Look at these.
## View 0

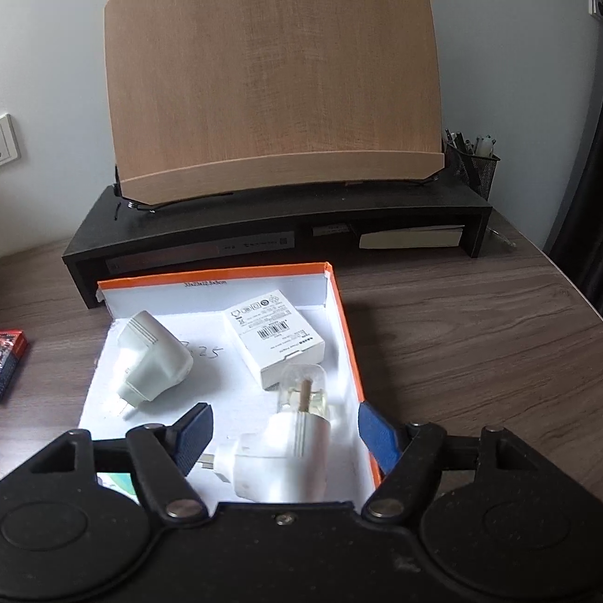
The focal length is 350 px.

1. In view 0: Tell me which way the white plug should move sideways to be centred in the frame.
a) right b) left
a)
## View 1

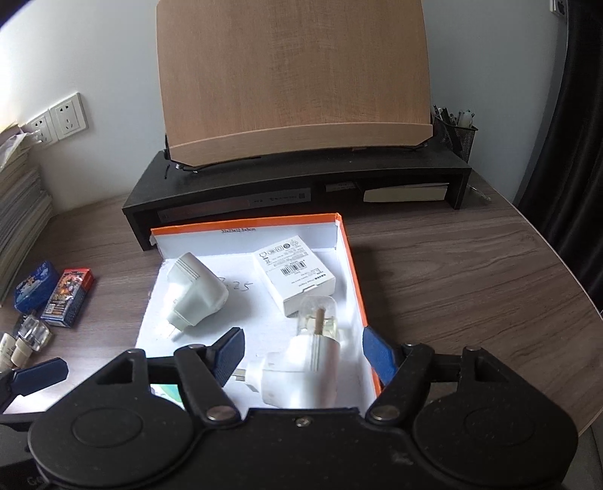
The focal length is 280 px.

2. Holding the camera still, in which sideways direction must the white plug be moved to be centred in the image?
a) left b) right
b)
